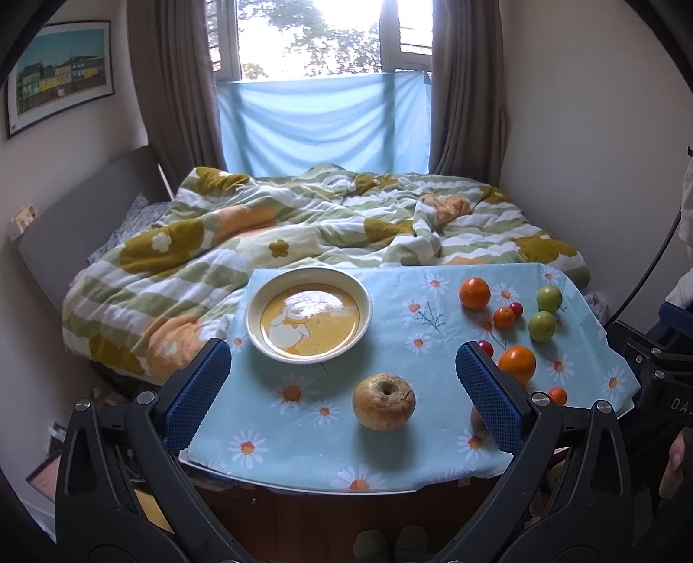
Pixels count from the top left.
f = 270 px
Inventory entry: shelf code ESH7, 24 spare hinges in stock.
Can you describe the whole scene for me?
In a bedroom, a table with a light blue flowered cover holds a pale bowl, a brownish round fruit and a group of small orange, red and green fruits. Behind it is a bed with a green, white and orange patterned duvet, below a window with grey-brown curtains. Black gripper fingers with blue pads are in the foreground, and part of a person is visible at the right edge.
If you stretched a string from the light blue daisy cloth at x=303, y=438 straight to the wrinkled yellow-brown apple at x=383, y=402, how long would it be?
11.6 cm
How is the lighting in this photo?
Bright daylight comes in through the window at the back, leaving the lower edges of the room darker.
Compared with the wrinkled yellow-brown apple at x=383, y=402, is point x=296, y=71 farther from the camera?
Yes.
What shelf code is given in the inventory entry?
ESH7
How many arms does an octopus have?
Eight arms
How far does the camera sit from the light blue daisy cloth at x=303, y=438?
Roughly 27.6 cm from the viewpoint.
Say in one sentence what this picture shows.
A gripper's two blue-padded fingers reach toward a table with a bowl and assorted fruit, with an unmade bed and a window behind it.
